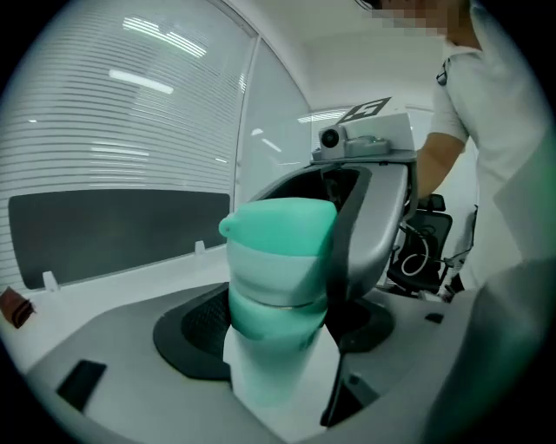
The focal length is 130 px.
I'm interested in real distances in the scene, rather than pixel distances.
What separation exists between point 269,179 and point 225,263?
2.186 feet

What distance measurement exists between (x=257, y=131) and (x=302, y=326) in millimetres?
932

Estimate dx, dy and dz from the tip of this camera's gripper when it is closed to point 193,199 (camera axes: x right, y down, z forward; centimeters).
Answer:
(-32.9, -13.5, 34.7)

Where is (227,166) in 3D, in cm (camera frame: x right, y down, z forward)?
(-24.2, -26.4, 60.1)

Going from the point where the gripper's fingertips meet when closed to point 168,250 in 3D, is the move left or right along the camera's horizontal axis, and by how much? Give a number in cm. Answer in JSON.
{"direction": "left", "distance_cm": 39.4}

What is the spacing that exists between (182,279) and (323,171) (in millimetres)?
434

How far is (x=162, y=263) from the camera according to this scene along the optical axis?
36.7 centimetres

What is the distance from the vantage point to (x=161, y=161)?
1.135ft

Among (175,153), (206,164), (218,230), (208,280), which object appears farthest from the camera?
(218,230)

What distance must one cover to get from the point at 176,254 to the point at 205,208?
0.707 feet

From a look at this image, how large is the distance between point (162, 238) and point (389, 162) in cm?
57.3

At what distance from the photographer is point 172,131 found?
1.152 feet

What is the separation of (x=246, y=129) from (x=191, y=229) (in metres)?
0.611

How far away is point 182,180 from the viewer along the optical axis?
429mm

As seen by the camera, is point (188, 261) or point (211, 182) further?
point (211, 182)

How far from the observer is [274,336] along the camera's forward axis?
0.047m

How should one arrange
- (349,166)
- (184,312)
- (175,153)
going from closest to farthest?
(184,312), (349,166), (175,153)

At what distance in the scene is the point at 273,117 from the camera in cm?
85.0

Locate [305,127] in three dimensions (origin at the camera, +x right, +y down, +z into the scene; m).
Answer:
(0.365, -1.169, 1.422)

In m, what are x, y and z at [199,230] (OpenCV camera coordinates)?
(-0.315, 0.042, 0.494)

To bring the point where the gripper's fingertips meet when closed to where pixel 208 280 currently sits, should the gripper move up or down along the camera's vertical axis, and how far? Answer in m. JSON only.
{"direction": "down", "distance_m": 0.123}

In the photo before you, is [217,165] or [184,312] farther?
[217,165]

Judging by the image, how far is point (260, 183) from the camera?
0.836 meters

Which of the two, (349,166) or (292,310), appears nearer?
(292,310)

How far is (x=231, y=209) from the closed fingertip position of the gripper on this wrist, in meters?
0.597

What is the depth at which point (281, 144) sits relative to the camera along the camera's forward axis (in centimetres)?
100.7

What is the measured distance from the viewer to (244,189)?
2.369 ft
